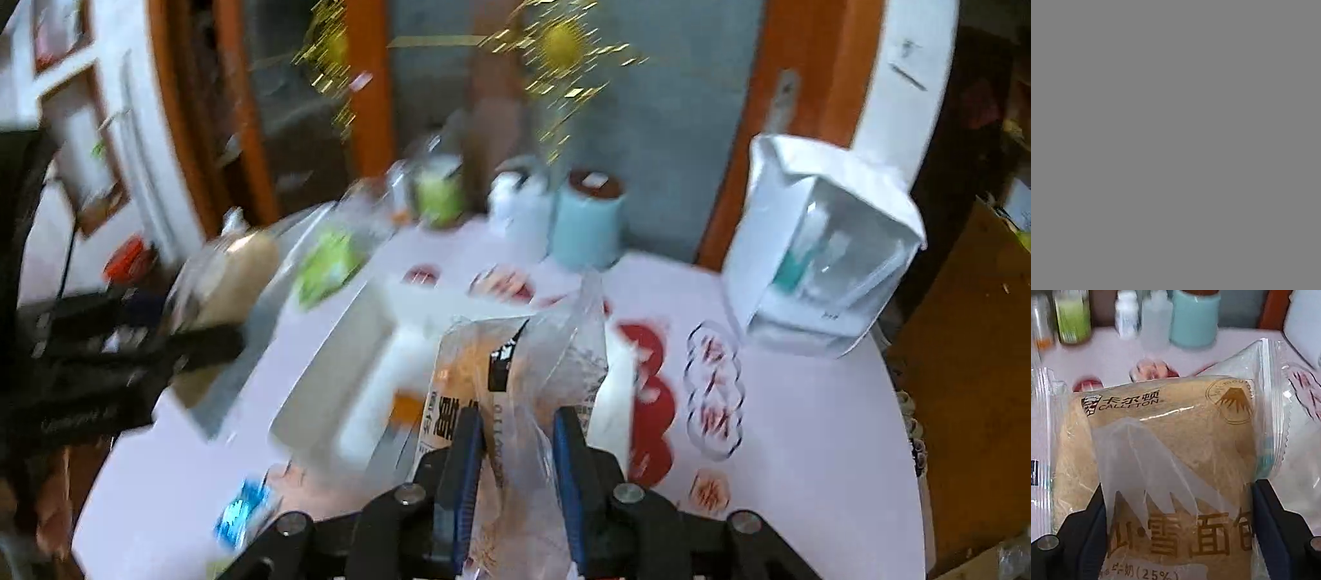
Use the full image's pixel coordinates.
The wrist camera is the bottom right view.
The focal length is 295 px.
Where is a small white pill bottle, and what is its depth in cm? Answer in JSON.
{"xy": [1127, 313], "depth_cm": 56.7}
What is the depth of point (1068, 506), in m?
0.133
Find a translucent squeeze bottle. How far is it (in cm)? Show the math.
Pixel: (1156, 318)
Edges: (1140, 320), (1170, 322)
Apparent size = sqrt((1170 - 1140)^2 + (322 - 320)^2) = 30 px
Actual size ≈ 5.8 cm
Distance from the camera = focal length * actual size / apparent size = 295 * 5.8 / 30 = 57.0 cm
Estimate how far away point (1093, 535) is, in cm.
8.4
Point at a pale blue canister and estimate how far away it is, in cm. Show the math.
Pixel: (1195, 311)
Edges: (1172, 310), (1218, 315)
Apparent size = sqrt((1218 - 1172)^2 + (315 - 310)^2) = 46 px
Actual size ≈ 9.4 cm
Distance from the camera = focal length * actual size / apparent size = 295 * 9.4 / 46 = 60.3 cm
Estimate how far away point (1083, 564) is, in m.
0.073
